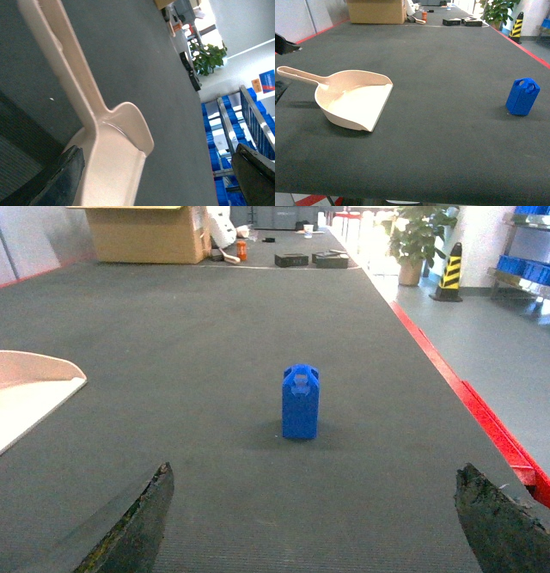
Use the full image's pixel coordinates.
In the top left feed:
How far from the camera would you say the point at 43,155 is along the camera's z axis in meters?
0.19

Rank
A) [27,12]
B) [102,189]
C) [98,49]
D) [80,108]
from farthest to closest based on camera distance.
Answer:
[98,49], [102,189], [80,108], [27,12]

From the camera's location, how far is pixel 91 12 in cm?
39.3

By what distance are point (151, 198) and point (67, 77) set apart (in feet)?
0.96

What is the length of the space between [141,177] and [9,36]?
288 mm

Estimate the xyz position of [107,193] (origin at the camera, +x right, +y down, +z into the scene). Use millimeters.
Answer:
(-40, 120, 238)

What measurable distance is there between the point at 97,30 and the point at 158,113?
0.28 meters

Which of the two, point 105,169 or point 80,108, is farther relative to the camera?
point 105,169

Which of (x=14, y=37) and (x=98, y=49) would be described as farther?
(x=98, y=49)

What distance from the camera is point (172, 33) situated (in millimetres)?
1260

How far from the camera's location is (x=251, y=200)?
85 millimetres

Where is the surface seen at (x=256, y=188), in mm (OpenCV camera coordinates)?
(55, 40, 81)

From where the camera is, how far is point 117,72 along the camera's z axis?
0.40 meters

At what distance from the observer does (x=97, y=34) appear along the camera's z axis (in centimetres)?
38.0

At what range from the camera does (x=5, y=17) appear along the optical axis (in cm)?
20.7

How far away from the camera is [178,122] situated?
696 mm

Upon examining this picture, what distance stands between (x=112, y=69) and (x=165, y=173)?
274 millimetres
